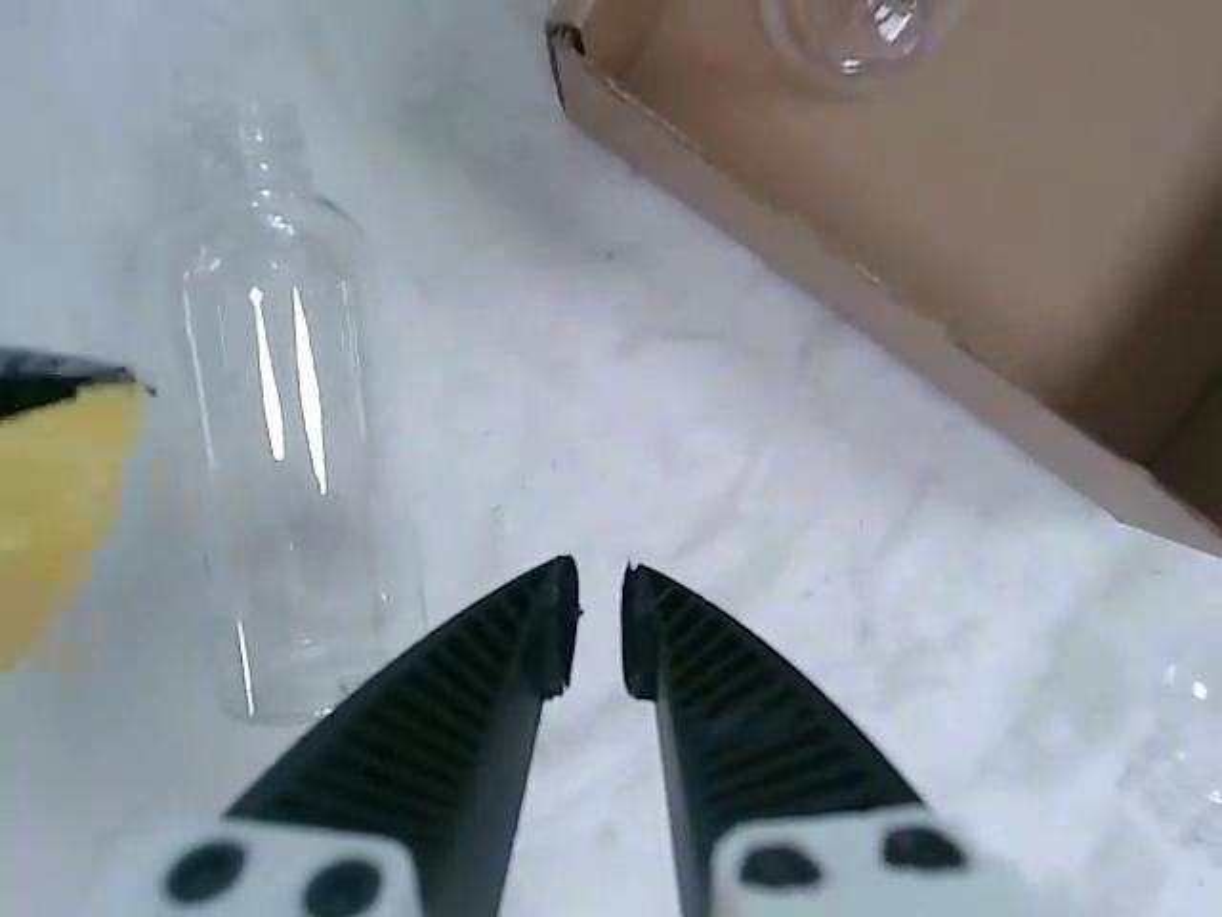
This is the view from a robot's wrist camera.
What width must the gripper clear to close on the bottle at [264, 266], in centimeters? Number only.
3.9
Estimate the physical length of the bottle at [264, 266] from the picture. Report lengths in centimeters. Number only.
13.4
